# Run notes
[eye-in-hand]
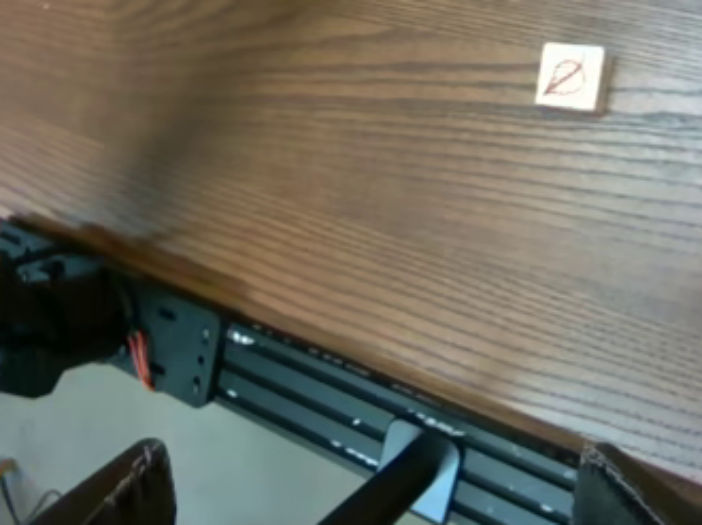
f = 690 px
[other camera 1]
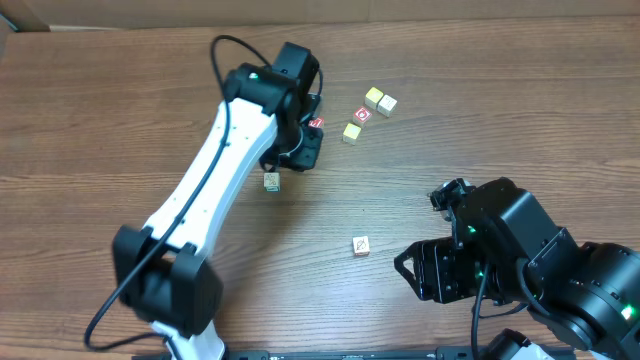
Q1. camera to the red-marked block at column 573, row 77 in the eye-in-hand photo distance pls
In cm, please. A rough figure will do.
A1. 34 centimeters

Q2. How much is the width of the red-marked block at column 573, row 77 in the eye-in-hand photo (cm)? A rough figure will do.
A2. 3 centimeters

